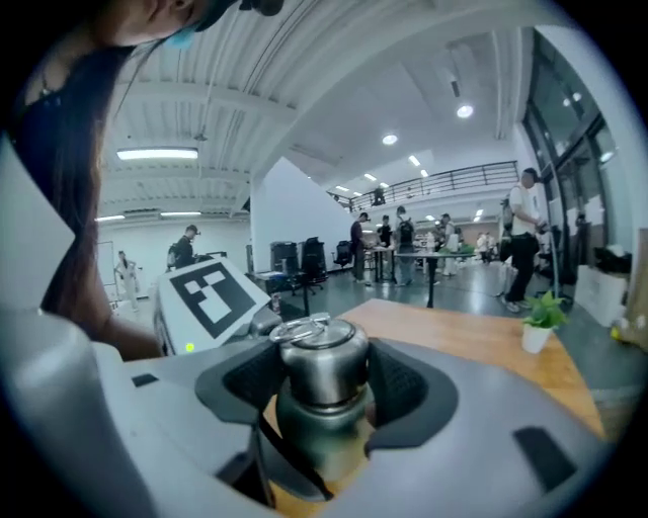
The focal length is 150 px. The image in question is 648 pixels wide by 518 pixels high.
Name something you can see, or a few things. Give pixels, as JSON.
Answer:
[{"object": "steel lid", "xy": [322, 369]}]

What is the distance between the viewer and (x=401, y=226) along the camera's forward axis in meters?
2.485

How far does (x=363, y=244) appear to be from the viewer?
3.373 m

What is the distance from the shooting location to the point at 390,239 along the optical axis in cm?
326.2
